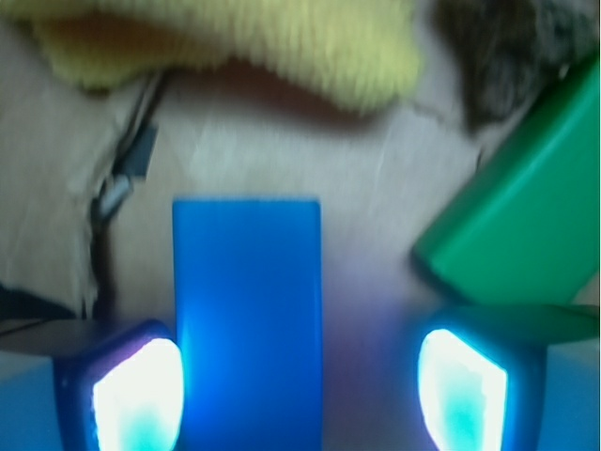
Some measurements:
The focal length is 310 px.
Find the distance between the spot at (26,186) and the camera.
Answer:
2.8 in or so.
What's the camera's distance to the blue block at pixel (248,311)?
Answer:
2.4 in from the camera.
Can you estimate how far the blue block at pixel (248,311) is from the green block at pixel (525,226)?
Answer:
approx 2.2 in
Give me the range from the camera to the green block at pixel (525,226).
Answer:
I'd say 2.3 in.
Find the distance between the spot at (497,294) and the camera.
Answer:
The depth is 2.4 in.
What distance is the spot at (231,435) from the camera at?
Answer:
Its depth is about 2.5 in.
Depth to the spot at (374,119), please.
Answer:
Around 2.9 in.
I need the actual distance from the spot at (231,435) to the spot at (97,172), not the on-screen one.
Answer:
roughly 2.5 in
